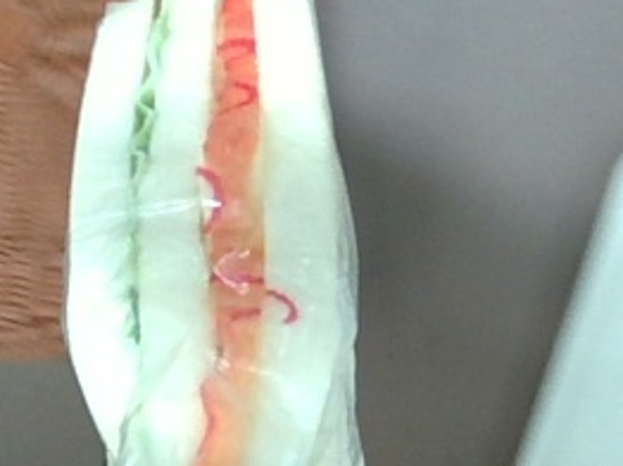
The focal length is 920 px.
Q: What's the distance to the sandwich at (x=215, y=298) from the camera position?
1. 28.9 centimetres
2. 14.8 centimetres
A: 2. 14.8 centimetres
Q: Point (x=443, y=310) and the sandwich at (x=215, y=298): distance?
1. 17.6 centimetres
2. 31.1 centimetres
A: 2. 31.1 centimetres
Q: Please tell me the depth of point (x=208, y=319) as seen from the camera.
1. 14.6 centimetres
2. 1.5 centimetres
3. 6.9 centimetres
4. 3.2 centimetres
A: 1. 14.6 centimetres
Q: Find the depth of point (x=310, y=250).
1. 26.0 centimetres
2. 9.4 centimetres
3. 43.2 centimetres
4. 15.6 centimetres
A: 4. 15.6 centimetres
